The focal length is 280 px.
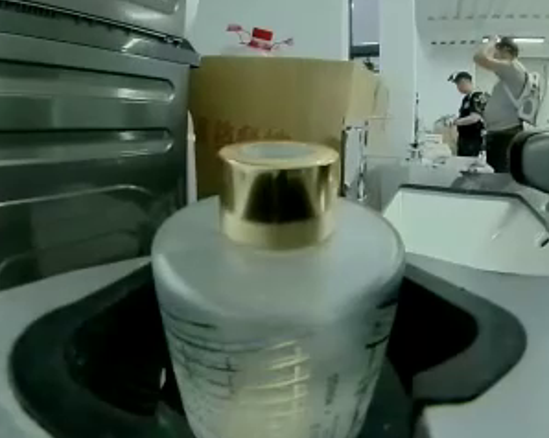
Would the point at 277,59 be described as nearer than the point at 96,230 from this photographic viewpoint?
No

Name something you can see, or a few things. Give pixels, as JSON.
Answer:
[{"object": "bottle", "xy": [275, 348]}]

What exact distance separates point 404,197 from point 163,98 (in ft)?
1.730

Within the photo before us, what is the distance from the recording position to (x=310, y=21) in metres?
0.855

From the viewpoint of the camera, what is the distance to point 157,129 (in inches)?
15.75

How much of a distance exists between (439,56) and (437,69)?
0.859 ft

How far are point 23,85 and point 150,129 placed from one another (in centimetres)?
19.1

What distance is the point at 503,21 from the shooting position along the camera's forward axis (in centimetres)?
263.0

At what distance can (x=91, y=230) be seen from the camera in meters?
0.360

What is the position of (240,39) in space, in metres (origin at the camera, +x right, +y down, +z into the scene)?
(-0.086, -0.437, 0.584)

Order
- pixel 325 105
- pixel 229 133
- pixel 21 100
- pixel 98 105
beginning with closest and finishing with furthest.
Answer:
pixel 21 100
pixel 98 105
pixel 325 105
pixel 229 133

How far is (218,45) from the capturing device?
1.082 m

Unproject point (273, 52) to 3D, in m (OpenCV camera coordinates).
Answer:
(-0.001, -0.390, 0.576)

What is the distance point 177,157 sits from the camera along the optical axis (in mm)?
453

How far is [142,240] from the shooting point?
441 millimetres

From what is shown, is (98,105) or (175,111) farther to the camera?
(175,111)

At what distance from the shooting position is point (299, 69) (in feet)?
1.621

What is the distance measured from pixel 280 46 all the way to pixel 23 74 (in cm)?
53.5
